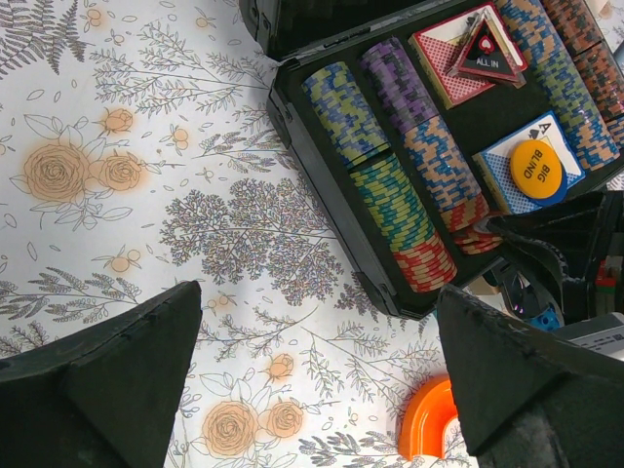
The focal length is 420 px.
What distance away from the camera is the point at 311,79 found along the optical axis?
11.57 inches

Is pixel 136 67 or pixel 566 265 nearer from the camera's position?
pixel 566 265

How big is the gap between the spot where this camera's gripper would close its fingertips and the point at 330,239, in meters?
0.199

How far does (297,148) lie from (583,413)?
0.928 feet

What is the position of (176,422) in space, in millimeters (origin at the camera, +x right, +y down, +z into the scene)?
(-95, 133, 295)

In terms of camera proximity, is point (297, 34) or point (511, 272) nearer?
point (297, 34)

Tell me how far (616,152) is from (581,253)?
0.692 feet

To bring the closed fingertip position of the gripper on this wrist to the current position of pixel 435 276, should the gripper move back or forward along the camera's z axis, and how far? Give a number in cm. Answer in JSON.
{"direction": "forward", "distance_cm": 14.6}

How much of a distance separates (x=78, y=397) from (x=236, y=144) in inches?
11.03

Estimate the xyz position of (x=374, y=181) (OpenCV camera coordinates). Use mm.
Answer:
(44, -36, 294)

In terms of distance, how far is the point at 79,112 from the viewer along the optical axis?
12.04 inches

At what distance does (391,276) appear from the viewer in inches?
11.88

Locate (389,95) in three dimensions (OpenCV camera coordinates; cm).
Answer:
(5.8, -10.3, 31.0)

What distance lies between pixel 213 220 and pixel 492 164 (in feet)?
0.733

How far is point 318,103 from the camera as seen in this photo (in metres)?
0.297

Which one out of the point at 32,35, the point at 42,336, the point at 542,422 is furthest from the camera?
the point at 32,35

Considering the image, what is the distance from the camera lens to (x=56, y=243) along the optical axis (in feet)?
0.951

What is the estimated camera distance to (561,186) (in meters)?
0.340

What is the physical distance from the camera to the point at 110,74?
1.036 ft

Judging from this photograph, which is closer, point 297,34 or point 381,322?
point 297,34

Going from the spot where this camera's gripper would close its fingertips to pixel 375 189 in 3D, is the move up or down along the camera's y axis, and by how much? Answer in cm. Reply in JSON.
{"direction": "up", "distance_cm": 5.1}

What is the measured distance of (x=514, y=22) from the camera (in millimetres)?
361

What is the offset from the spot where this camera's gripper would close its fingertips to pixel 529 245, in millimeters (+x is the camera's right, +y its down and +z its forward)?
(137, -13, 112)

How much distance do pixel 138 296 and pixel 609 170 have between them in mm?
413

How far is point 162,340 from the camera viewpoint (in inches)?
4.46

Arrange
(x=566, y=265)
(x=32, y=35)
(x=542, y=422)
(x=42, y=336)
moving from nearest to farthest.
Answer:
1. (x=542, y=422)
2. (x=566, y=265)
3. (x=42, y=336)
4. (x=32, y=35)

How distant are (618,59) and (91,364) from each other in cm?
52.2
